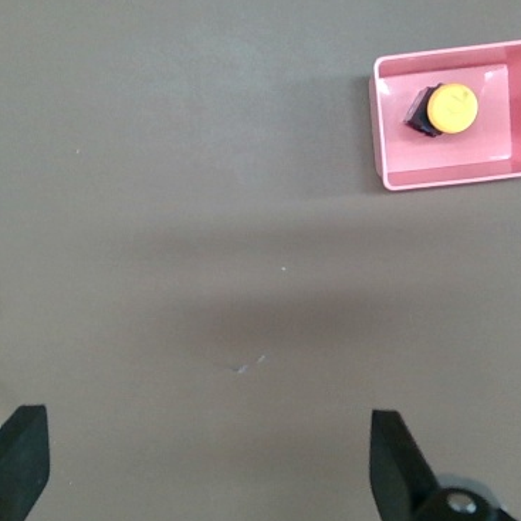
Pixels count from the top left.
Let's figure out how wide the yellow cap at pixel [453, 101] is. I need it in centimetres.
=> 4.0cm
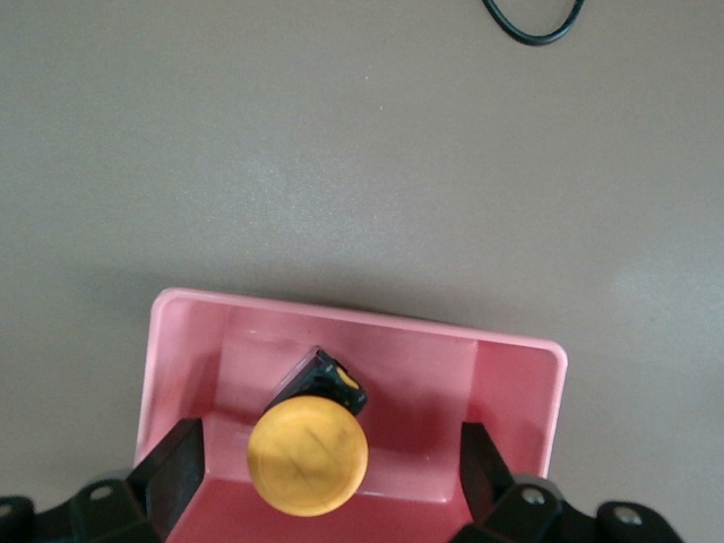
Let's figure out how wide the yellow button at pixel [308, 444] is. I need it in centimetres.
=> 3.8cm
